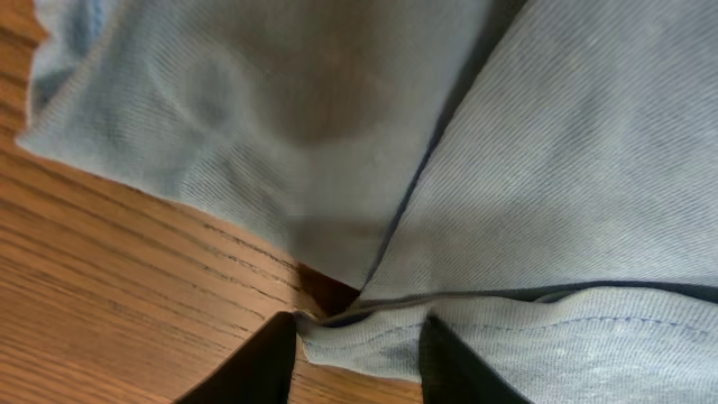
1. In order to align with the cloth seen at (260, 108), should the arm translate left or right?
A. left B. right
A
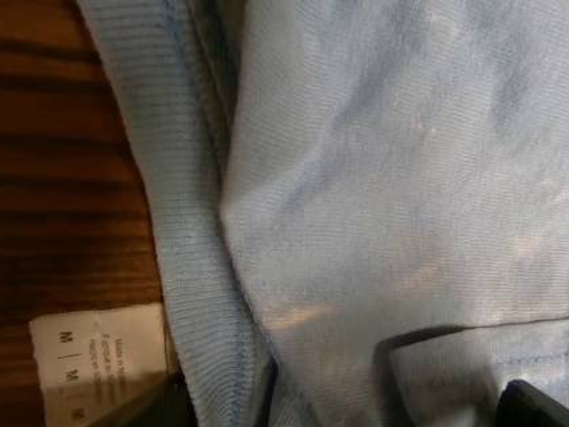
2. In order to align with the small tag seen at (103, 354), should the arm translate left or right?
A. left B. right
A
